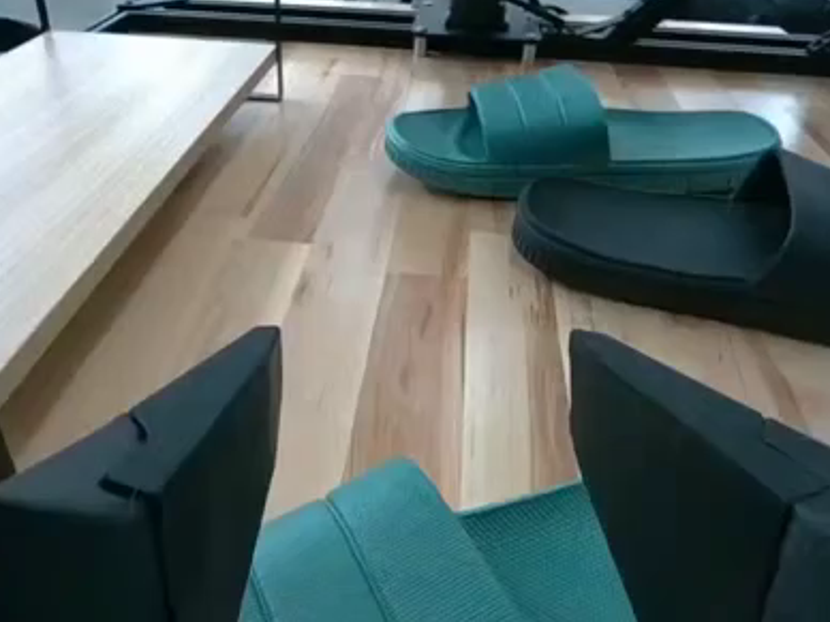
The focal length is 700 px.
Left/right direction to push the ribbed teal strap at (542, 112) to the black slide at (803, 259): right.
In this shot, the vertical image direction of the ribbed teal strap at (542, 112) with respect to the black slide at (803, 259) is up.
